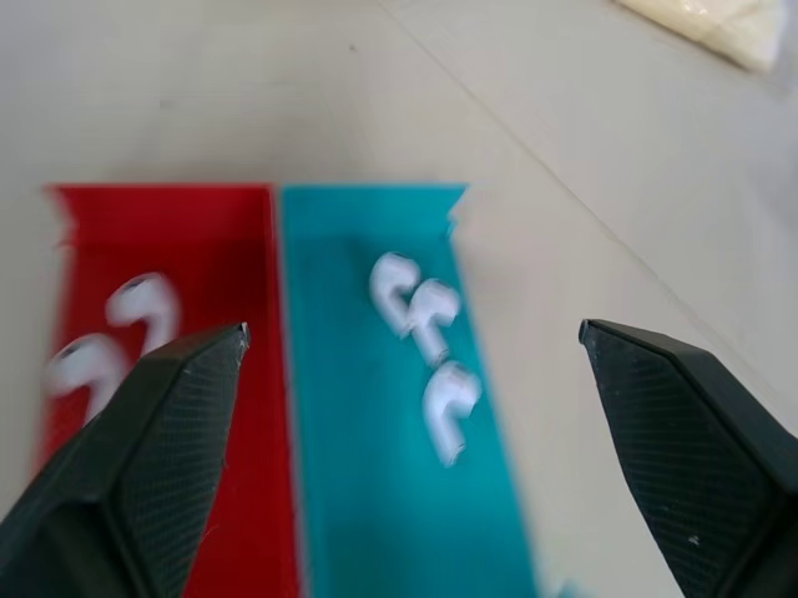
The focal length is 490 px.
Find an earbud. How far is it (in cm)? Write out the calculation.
Location: (453, 391)
Edges: (435, 448), (460, 366)
Size in pixels = √((460 − 435)² + (448 − 366)²) = 86 px
True size ≈ 3.3 cm
Distance = focal length × true size ÷ size in pixels = 490 × 3.3 ÷ 86 = 18.8 cm
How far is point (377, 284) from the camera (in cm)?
20.4
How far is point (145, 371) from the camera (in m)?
0.07
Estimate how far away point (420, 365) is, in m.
0.20
